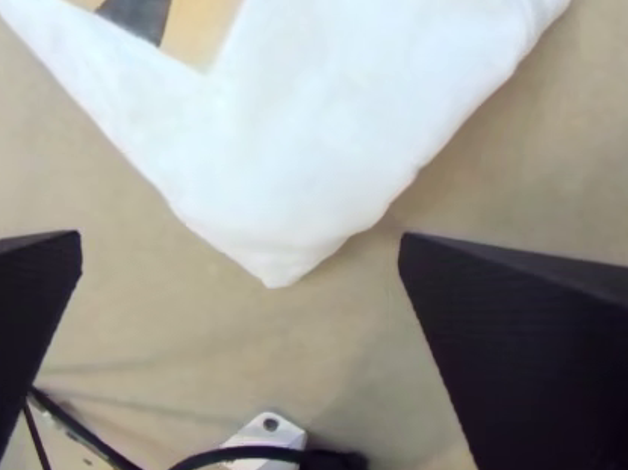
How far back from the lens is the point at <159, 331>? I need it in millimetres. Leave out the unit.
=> 253
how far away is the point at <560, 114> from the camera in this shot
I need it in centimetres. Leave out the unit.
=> 19.0
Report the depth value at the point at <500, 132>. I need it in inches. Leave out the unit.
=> 7.7
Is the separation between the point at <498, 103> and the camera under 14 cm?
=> no
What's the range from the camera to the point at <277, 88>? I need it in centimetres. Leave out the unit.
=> 16.6
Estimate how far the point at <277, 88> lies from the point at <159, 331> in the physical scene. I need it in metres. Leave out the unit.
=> 0.147
